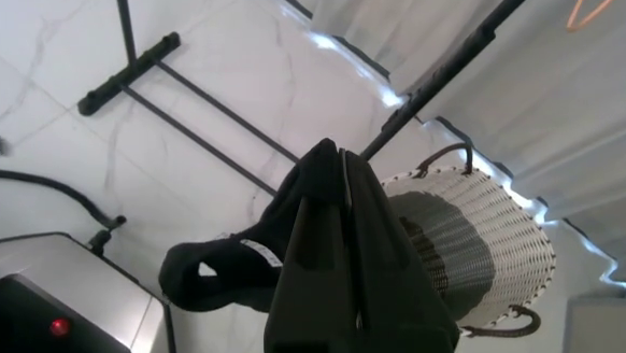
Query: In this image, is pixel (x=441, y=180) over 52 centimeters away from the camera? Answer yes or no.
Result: Yes
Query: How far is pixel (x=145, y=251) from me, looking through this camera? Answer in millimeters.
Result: 912 millimeters
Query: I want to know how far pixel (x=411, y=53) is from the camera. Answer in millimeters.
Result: 1324 millimeters
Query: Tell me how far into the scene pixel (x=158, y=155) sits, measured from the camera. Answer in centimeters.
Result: 101.7 centimeters
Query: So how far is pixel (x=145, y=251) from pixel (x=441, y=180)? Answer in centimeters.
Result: 76.7 centimeters
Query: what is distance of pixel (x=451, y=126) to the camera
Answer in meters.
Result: 1.434 meters
